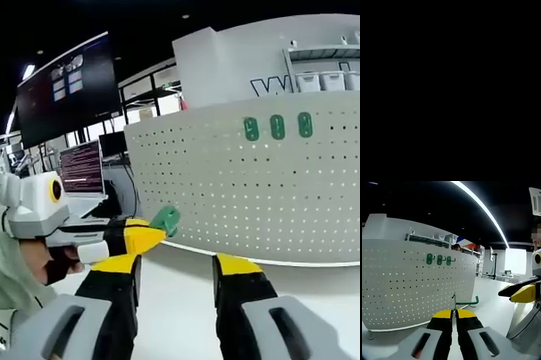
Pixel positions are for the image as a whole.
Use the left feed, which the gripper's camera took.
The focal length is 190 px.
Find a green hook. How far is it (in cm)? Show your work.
Location: (164, 218)
Opposite edges: (161, 229), (176, 207)
Apparent size = sqrt((176 - 161)^2 + (229 - 207)^2) = 27 px
True size ≈ 3.0 cm
Depth = focal length * true size / apparent size = 190 * 3.0 / 27 = 21.1 cm
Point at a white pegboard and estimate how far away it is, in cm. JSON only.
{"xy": [296, 189], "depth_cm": 30.0}
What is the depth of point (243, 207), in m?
0.377
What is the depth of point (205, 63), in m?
2.545
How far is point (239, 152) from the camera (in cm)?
35.1
